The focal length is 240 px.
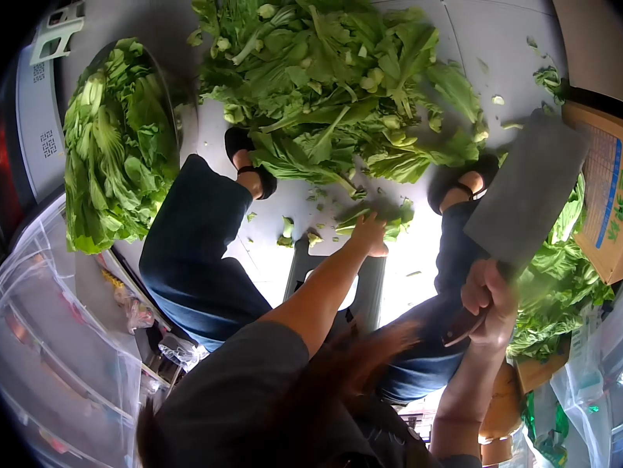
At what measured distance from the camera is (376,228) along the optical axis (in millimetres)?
548

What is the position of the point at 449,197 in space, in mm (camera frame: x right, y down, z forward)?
(332, -90, 506)

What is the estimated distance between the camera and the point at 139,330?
4.764 feet

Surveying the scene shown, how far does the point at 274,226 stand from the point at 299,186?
0.541 feet

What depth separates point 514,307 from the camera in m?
0.179

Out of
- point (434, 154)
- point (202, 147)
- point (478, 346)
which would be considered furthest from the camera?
point (202, 147)

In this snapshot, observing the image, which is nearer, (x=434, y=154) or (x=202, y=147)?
(x=434, y=154)

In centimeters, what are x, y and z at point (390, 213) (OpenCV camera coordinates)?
(22.7, -5.9, 66.0)

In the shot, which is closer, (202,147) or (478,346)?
(478,346)

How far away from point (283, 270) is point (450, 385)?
0.674 m

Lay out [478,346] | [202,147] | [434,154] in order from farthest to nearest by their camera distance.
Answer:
1. [202,147]
2. [434,154]
3. [478,346]

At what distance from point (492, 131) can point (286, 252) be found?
2.357 ft

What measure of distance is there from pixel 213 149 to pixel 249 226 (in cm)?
29.4

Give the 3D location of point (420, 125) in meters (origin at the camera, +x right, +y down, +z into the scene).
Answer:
(0.254, -0.261, 0.485)

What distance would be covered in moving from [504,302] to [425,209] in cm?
47.2

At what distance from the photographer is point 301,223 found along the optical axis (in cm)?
73.2

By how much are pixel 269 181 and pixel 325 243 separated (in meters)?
0.270

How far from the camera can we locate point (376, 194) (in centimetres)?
62.8

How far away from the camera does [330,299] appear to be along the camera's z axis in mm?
368

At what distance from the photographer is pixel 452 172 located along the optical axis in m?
0.500

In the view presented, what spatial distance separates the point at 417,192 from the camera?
23.36 inches

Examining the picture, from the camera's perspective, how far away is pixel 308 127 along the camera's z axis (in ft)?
1.735
